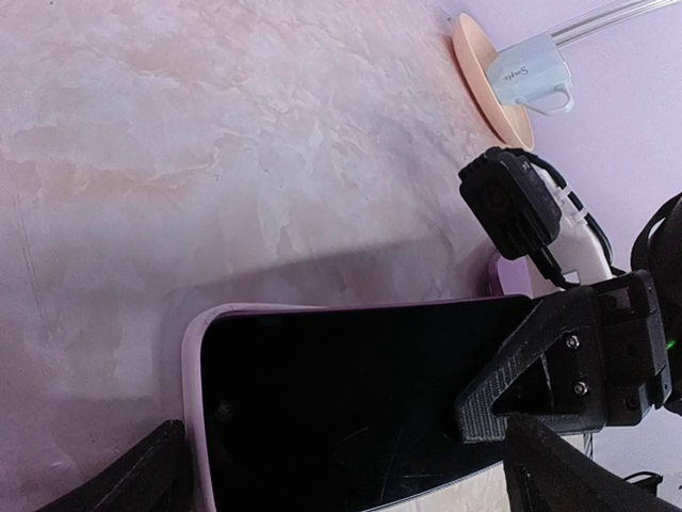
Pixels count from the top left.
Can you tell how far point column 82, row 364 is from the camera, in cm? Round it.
About 8 centimeters.
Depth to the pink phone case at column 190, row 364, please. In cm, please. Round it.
About 10 centimeters.
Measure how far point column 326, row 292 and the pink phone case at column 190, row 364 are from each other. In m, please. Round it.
About 0.07 meters.
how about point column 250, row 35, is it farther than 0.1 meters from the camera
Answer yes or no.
Yes.
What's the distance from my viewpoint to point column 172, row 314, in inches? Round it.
About 4 inches.
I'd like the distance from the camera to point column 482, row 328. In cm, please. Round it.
About 14 centimeters.
